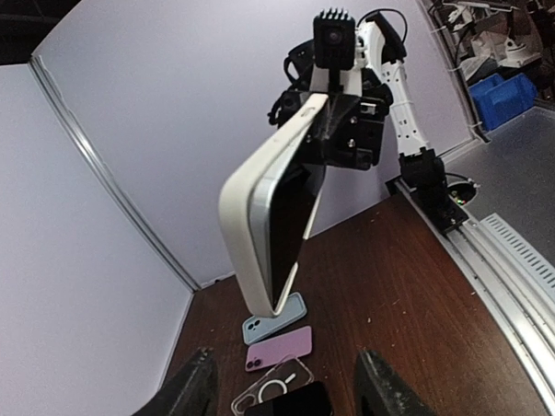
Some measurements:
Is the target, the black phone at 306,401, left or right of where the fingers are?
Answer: Hmm, right.
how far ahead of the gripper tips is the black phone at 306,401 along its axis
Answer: About 0.188 metres.
